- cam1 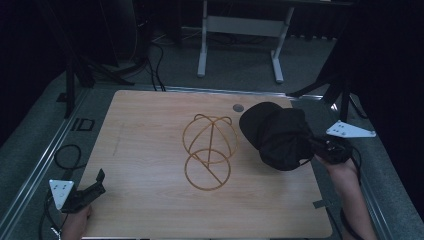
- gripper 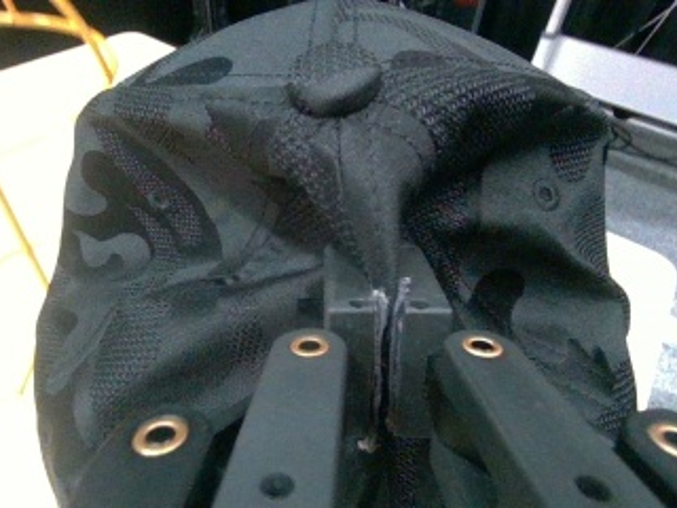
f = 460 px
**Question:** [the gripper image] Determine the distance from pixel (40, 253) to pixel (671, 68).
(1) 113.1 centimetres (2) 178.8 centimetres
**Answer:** 2

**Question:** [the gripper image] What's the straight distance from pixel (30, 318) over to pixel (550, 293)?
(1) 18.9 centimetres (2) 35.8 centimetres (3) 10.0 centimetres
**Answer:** 2

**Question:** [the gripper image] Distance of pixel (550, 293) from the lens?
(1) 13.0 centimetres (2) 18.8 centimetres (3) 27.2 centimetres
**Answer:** 1

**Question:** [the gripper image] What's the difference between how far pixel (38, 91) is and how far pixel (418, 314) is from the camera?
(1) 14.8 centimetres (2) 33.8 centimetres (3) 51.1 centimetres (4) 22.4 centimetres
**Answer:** 3

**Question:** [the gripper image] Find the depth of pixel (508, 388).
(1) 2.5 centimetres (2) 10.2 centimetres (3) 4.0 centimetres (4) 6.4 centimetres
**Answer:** 4

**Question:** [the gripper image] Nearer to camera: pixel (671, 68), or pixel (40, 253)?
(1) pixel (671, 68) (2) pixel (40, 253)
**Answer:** 2

